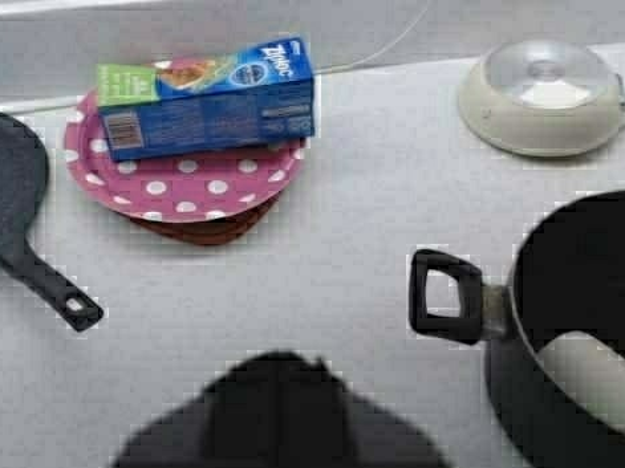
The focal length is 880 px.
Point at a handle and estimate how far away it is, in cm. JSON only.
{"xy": [465, 328], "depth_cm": 56.5}
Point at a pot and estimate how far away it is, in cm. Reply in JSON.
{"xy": [615, 265], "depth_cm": 66.9}
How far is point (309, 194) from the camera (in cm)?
74.5
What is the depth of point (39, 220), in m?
0.72
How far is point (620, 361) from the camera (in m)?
0.59
